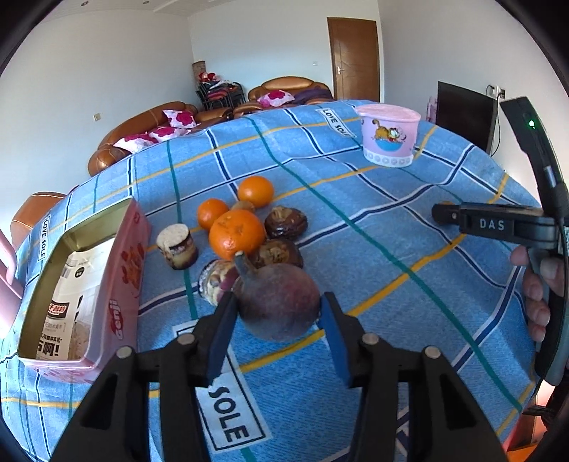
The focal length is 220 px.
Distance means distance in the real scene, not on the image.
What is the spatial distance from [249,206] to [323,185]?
0.326 ft

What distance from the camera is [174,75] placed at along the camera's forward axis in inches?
100.19

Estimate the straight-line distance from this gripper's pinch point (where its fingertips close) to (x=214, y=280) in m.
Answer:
0.04

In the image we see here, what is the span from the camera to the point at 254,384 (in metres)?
0.11

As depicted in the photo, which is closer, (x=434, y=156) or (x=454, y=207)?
(x=454, y=207)

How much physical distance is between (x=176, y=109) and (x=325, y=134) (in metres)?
3.17

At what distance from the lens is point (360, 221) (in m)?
0.20

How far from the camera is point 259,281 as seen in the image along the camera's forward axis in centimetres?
11.2

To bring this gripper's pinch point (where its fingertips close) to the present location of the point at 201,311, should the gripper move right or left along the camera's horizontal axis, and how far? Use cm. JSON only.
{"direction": "left", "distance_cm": 5.8}

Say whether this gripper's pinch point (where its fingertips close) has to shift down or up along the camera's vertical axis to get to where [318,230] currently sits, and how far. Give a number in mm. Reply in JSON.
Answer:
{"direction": "up", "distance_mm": 47}

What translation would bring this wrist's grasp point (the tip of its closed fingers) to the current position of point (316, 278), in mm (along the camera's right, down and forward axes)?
(29, -8, 31)

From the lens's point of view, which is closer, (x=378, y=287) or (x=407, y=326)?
(x=407, y=326)

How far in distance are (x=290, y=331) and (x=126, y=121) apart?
9.737 ft

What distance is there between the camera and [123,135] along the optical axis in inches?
69.84

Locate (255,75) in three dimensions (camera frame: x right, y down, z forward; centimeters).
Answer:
(-40.1, -303.5, 306.9)

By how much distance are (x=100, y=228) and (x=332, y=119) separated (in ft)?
1.44

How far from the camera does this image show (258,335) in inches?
4.31

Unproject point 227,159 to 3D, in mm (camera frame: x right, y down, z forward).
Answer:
(-79, -132, 319)

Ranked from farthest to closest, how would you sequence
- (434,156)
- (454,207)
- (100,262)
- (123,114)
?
1. (123,114)
2. (434,156)
3. (100,262)
4. (454,207)

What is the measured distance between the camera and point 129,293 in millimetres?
152

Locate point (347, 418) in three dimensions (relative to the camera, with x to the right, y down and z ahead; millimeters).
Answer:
(38, 95, 86)

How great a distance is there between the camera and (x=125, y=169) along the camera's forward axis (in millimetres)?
298

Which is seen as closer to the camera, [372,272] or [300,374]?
[300,374]

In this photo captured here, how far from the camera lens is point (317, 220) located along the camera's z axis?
0.21 meters

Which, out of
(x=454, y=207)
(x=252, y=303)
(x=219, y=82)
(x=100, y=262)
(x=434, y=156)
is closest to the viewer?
(x=252, y=303)

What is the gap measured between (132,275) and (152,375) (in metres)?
0.14

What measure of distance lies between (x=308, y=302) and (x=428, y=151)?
34.4 cm
